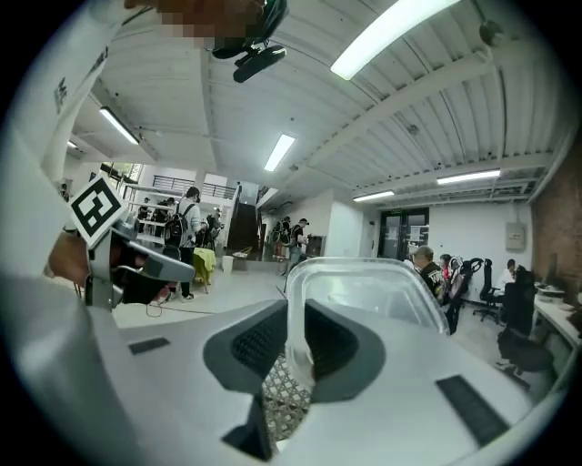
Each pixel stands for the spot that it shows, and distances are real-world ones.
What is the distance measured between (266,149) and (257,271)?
3065mm

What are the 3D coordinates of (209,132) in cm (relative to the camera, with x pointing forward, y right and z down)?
(172.9, -142.8, -160.7)

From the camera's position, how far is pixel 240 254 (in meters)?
3.446

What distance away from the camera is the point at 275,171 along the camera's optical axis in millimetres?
3366

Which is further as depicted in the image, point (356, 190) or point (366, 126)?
point (356, 190)

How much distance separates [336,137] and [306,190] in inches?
99.82

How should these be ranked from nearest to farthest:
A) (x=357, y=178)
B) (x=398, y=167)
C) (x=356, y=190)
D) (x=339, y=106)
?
(x=339, y=106) → (x=398, y=167) → (x=357, y=178) → (x=356, y=190)

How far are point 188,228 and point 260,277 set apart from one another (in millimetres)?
2202

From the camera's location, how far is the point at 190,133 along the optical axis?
1776 mm

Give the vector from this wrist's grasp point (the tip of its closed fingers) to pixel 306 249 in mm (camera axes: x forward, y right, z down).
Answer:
(4285, 297, 562)

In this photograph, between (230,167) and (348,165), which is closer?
(348,165)

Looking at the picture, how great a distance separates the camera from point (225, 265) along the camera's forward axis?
317.9 cm

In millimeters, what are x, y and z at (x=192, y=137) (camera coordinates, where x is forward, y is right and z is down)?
(1989, -2052, -1822)

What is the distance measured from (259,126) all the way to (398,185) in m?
3.132

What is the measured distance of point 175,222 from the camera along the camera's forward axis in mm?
1399

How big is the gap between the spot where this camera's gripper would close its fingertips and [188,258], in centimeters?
211.7

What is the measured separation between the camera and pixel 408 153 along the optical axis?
5.853ft

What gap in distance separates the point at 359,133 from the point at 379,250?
3935 mm

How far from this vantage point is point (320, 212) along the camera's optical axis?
13.622 ft

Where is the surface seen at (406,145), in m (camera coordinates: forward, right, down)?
(1.627, 1.736, -1.367)

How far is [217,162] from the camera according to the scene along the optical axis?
286.7 cm

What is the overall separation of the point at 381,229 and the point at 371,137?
11.212 feet

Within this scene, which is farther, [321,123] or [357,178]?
[357,178]

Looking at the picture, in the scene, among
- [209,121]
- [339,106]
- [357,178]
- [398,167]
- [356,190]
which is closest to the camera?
[339,106]

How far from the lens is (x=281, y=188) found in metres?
3.956

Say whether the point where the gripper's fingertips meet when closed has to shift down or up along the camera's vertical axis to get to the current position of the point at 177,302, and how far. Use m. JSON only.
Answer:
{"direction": "down", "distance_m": 0.953}

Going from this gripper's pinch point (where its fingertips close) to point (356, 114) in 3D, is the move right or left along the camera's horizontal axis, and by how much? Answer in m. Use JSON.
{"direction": "right", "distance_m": 0.767}
